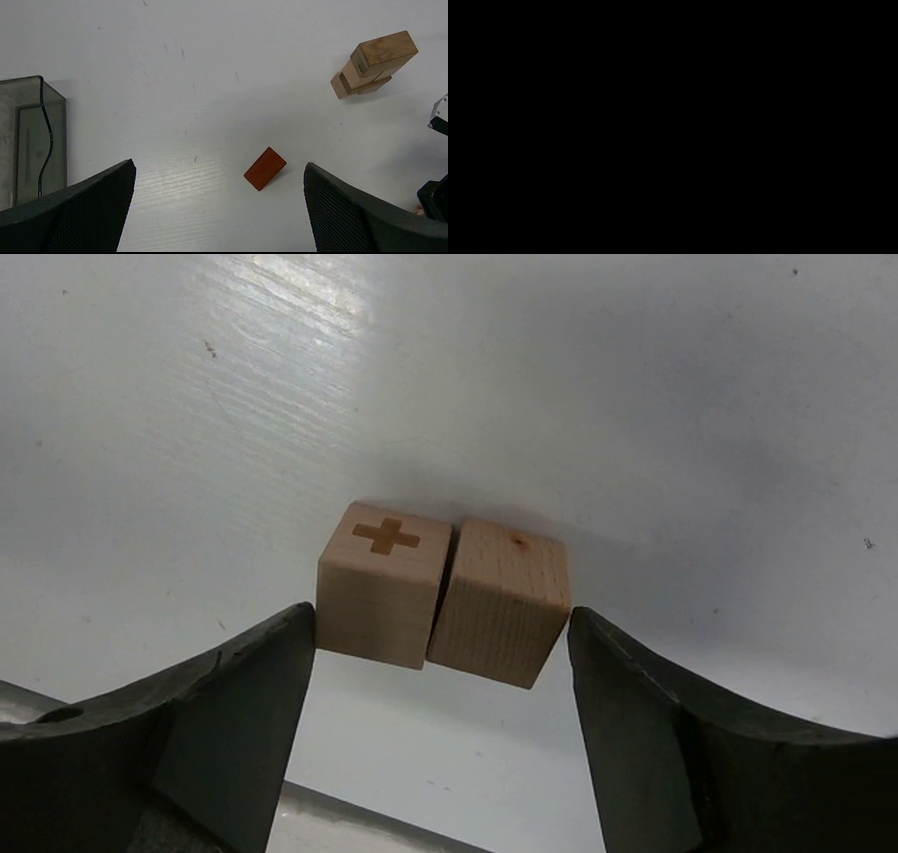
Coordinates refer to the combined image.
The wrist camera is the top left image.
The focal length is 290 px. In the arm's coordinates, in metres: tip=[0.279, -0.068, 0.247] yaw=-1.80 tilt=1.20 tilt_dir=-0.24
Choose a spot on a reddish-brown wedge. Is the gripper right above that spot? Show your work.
Reddish-brown wedge: pixel (264, 168)
Spot straight below the gripper: (224, 201)
Gap right in the image ≈ 0.049 m
Gap up in the image ≈ 0.039 m
Image right, in the arm's axes = (cos(yaw), sin(yaw)) = (cos(-1.80), sin(-1.80)) = (-0.227, -0.974)
Image up, in the arm's axes = (-sin(yaw), cos(yaw)) = (0.974, -0.227)
Move = gap right × image right + gap up × image up = 0.049 × (-0.227, -0.974) + 0.039 × (0.974, -0.227) = (0.027, -0.057) m
Goal = tip + move = (0.279, -0.068) + (0.027, -0.057) = (0.306, -0.125) m
Distance to move = √(0.027² + (-0.057)²) = 0.063 m
Lined up (within 0.02 m)? 0.063 ≥ 0.02, so no
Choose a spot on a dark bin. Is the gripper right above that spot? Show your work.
Dark bin: pixel (28, 135)
Spot straight below the gripper: (224, 201)
Gap right in the image ≈ -0.269 m
Gap up in the image ≈ 0.084 m
Image right, in the arm's axes = (cos(yaw), sin(yaw)) = (cos(-1.80), sin(-1.80)) = (-0.227, -0.974)
Image up, in the arm's axes = (-sin(yaw), cos(yaw)) = (0.974, -0.227)
Move = gap right × image right + gap up × image up = -0.269 × (-0.227, -0.974) + 0.084 × (0.974, -0.227) = (0.143, 0.243) m
Goal = tip + move = (0.279, -0.068) + (0.143, 0.243) = (0.422, 0.175) m
Distance to move = √(0.143² + 0.243²) = 0.282 m
Lined up (within 0.02 m)? 0.282 ≥ 0.02, so no
